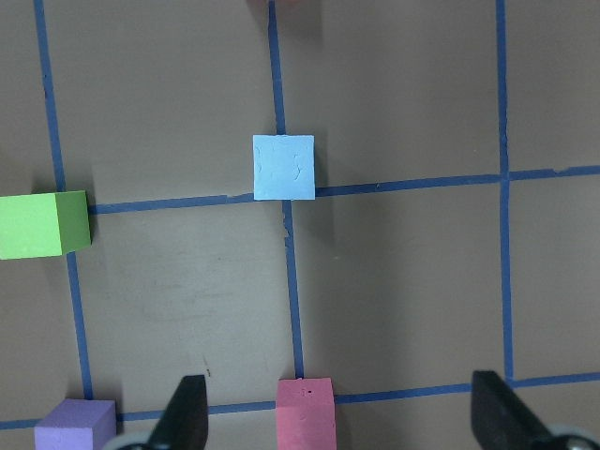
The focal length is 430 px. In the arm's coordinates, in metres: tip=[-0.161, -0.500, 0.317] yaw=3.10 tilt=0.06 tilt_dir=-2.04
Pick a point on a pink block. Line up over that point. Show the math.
Pink block: pixel (305, 408)
Going straight down, the gripper lands at: (308, 262)
Gap right in the picture ~ -0.009 m
Gap up in the picture ~ -0.140 m
Picture right, in the arm's axes = (cos(yaw), sin(yaw)) = (cos(3.10), sin(3.10)) = (-0.999, 0.042)
Picture up, in the arm's axes = (-sin(yaw), cos(yaw)) = (-0.042, -0.999)
Move = gap right * picture right + gap up * picture up = -0.009 * (-0.999, 0.042) + (-0.140) * (-0.042, -0.999) = (0.015, 0.139) m
New position = tip + move = (-0.161, -0.500) + (0.015, 0.139) = (-0.146, -0.361) m
Length of the move = sqrt(0.015**2 + 0.139**2) = 0.140 m
Lined up before moving (within 0.02 m)? 0.140 >= 0.02, so no
